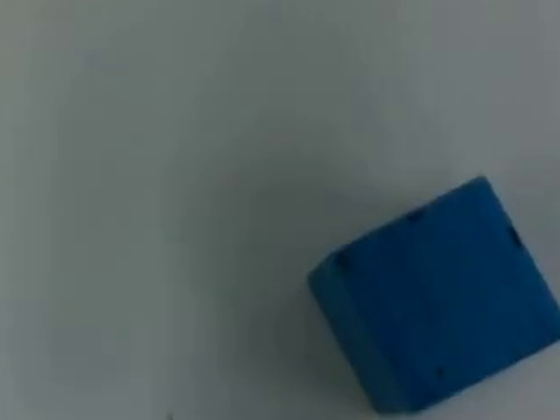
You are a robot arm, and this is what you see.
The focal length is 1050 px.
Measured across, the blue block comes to 64 mm.
